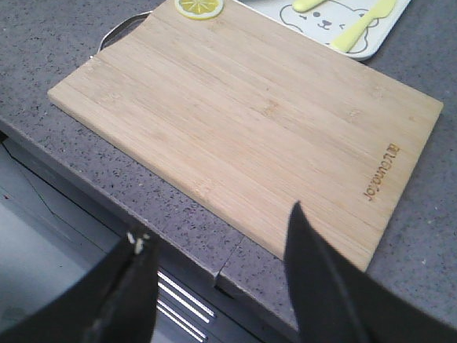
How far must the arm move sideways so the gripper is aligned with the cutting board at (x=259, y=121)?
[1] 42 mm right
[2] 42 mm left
[1] 42 mm right
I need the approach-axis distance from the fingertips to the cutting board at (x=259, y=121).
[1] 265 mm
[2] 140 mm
[1] 265 mm
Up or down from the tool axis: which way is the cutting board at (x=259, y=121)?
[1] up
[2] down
[2] down
